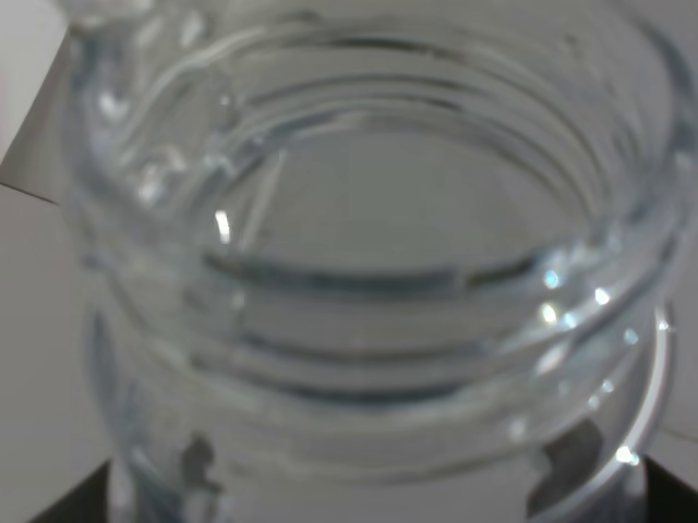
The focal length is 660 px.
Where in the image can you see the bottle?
[360, 271]

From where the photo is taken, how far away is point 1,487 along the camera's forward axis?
1.236 ft
